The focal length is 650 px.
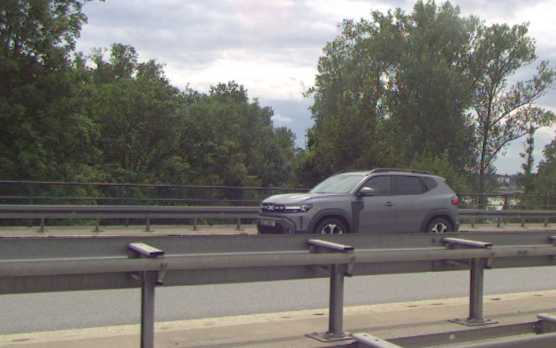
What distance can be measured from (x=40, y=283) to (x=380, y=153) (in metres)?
31.4

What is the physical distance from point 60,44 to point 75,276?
2122 cm

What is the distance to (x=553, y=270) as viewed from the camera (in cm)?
895

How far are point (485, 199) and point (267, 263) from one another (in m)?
10.5

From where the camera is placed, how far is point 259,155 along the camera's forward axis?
62.2 m

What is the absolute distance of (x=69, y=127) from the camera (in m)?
22.9

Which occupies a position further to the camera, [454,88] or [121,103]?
[454,88]

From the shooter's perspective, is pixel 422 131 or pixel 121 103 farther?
pixel 422 131

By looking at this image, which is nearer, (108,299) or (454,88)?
(108,299)

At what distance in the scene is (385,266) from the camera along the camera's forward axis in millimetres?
5130

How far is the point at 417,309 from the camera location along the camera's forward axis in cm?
529

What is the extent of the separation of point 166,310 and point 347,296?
6.38ft

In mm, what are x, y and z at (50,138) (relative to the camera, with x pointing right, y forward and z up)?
(-7749, 22600, 1162)

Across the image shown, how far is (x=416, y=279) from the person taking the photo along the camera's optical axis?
7783 mm

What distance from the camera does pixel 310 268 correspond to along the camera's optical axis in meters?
4.75

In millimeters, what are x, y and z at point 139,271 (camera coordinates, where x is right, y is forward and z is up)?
(-840, 3959, -566)

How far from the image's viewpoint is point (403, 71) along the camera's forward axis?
66123 millimetres

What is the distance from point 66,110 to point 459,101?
1910 inches

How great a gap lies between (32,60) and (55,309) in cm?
2214

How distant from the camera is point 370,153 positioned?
32747 mm

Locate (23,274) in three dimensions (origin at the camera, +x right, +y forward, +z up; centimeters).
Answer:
(-147, 380, -56)

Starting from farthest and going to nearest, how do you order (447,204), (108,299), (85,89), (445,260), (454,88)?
(454,88) > (85,89) > (447,204) > (108,299) > (445,260)

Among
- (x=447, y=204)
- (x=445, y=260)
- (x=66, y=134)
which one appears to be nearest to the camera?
(x=445, y=260)
